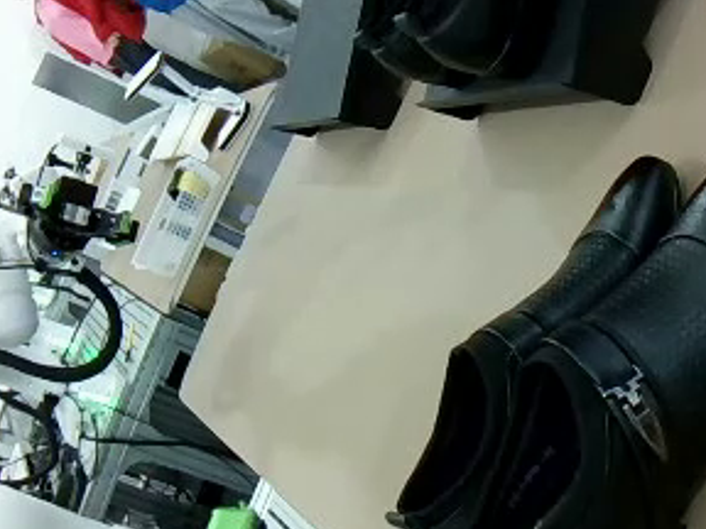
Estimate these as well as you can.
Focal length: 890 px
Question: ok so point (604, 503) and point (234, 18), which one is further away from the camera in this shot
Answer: point (234, 18)

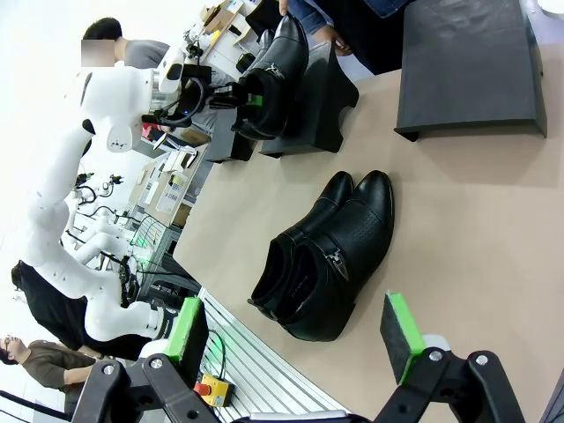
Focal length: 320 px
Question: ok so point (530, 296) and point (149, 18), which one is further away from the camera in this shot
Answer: point (149, 18)

